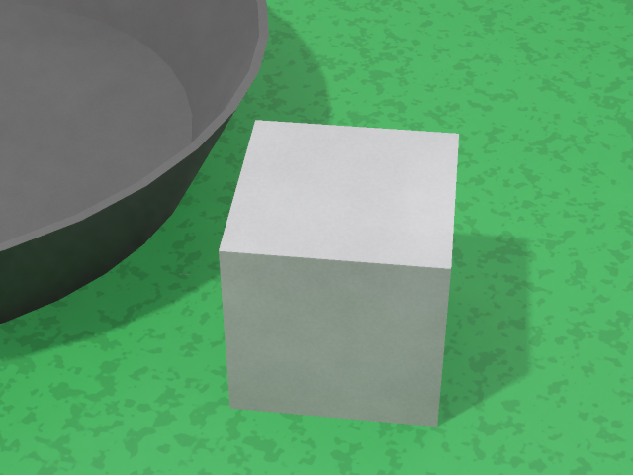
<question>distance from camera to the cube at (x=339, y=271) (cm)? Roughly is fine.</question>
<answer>Roughly 29 cm</answer>
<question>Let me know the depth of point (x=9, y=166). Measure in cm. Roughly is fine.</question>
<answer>Roughly 40 cm</answer>
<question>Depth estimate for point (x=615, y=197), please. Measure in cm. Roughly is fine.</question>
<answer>Roughly 39 cm</answer>
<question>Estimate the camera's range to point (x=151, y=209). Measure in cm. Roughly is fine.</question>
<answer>Roughly 35 cm</answer>
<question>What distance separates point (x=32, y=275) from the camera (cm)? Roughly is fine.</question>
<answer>Roughly 33 cm</answer>
